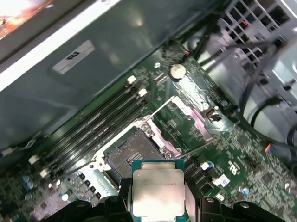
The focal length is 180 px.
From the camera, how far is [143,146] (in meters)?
0.229

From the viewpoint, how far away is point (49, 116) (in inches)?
7.47

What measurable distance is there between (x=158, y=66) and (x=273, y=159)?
7.62 inches

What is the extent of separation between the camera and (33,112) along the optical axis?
0.509 feet

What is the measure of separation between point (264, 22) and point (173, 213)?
21.5 cm

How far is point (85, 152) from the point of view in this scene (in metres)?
0.228

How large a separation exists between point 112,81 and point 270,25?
186 mm

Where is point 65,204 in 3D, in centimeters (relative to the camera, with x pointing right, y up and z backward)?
(-10.1, -11.2, -22.3)

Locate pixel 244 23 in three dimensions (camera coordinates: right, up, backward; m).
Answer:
(0.116, 0.108, -0.219)

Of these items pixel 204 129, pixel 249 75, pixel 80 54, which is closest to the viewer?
pixel 80 54

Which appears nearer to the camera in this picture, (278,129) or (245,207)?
(245,207)

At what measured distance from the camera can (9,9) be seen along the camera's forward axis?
0.239 metres

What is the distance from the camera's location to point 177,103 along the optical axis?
0.238 meters

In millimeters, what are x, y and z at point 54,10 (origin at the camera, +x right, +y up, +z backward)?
(-44, 48, -85)

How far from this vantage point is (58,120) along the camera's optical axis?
21.8cm

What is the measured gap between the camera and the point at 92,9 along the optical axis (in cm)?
8.8

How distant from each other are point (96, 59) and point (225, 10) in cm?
18.1

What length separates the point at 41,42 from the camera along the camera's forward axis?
85 millimetres

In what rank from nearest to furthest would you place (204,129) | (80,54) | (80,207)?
1. (80,207)
2. (80,54)
3. (204,129)

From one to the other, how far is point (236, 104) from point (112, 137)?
17.4 centimetres

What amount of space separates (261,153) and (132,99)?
0.601 ft

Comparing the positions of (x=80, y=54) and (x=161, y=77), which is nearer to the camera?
(x=80, y=54)

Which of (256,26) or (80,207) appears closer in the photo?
(80,207)
